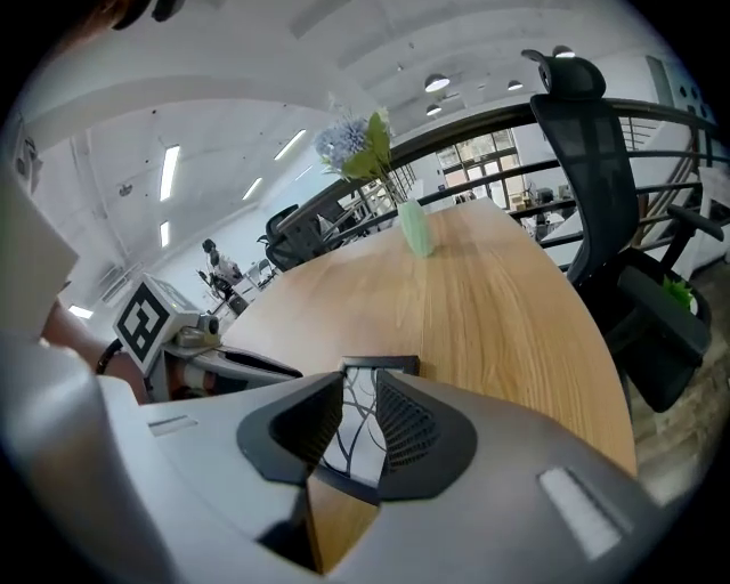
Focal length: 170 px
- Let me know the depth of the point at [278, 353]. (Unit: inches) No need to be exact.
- 14 inches
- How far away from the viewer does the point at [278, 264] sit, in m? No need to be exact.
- 1.15 metres
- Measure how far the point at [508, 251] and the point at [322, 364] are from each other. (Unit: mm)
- 372 millimetres
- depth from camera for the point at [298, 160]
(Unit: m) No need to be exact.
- 4.59 metres
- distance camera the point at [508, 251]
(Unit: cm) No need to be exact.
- 24 centimetres
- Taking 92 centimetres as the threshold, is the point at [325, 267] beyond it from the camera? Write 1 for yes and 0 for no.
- 0
